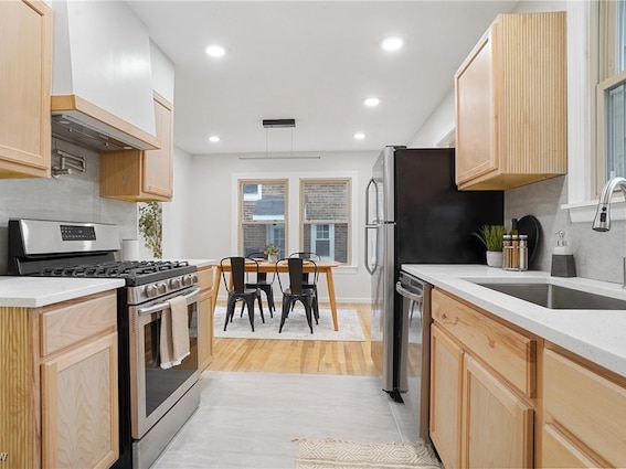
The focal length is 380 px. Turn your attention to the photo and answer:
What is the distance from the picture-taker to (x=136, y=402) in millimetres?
1695

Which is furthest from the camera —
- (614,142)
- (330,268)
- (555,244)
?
(330,268)

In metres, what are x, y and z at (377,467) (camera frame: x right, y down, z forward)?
(0.31, 1.14, 1.85)

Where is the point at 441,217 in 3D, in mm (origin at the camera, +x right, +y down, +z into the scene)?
(858, -112, 2564)

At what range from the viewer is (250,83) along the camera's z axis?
11.4ft

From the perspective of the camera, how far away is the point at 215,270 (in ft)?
17.5

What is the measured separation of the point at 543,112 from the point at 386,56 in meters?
1.46

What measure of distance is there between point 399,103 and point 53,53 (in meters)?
3.23

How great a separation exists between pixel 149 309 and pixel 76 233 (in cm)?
86

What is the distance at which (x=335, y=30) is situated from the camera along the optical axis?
260cm

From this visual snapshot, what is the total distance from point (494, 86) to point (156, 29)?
217cm

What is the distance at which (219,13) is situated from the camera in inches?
93.3

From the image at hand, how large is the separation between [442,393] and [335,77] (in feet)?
8.95

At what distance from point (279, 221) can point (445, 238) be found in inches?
165

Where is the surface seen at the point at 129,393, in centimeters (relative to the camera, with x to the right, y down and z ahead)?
(-84, 73, 169)

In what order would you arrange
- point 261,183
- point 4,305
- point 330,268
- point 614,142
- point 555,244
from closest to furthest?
point 4,305 → point 614,142 → point 555,244 → point 330,268 → point 261,183

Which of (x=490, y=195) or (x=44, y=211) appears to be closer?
(x=44, y=211)

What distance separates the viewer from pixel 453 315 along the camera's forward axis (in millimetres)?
1583

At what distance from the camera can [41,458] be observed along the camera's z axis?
4.03 feet

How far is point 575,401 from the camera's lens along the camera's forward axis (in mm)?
770

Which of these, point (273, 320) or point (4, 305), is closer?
point (4, 305)

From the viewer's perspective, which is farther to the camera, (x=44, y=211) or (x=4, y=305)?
(x=44, y=211)

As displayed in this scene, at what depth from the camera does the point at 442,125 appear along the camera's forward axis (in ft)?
13.0
